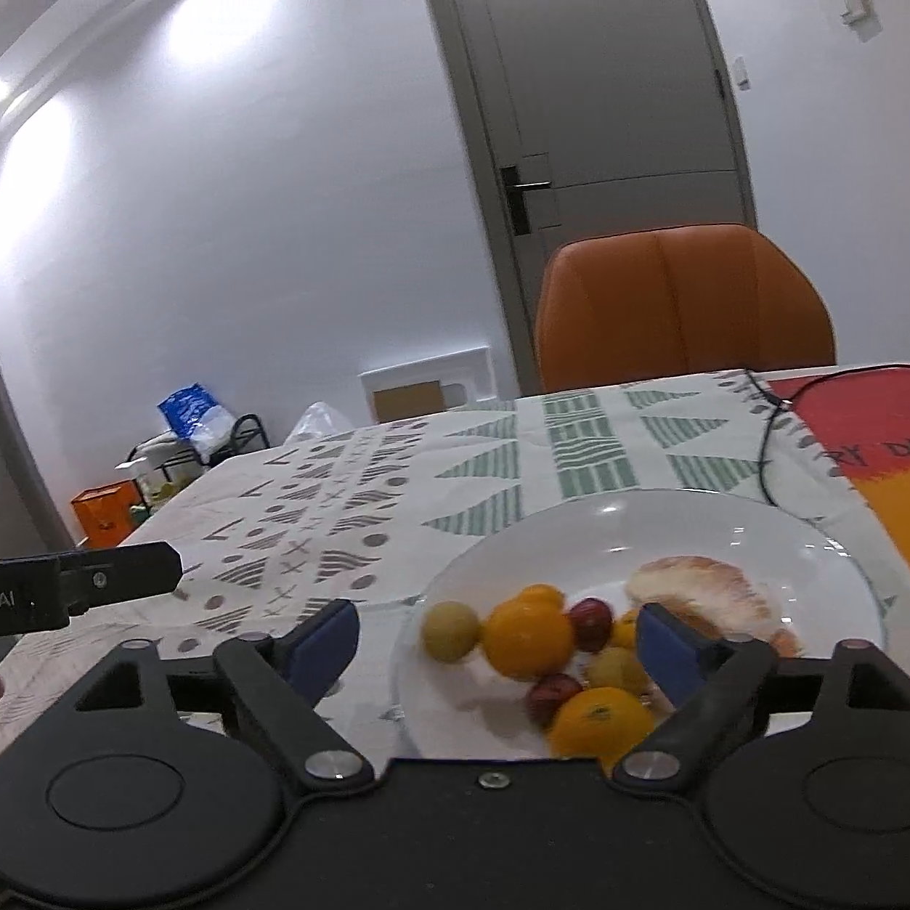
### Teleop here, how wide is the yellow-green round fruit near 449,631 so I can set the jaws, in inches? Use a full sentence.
For the yellow-green round fruit near 449,631, the width is 1 inch.

